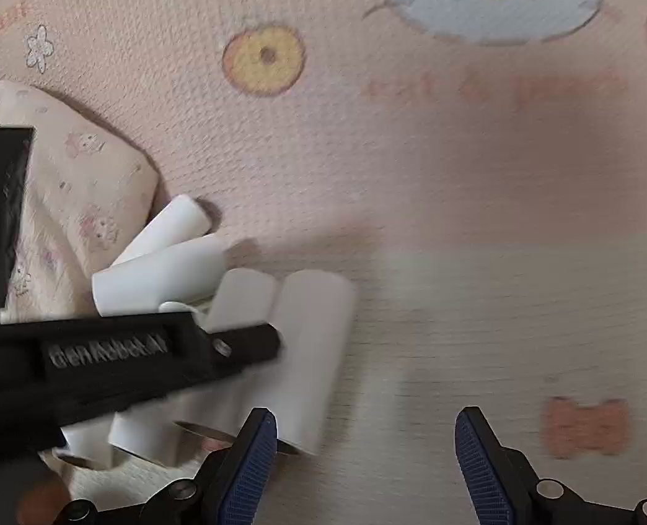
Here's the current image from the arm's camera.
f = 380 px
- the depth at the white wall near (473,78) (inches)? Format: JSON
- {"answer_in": null}
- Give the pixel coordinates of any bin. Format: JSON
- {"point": null}
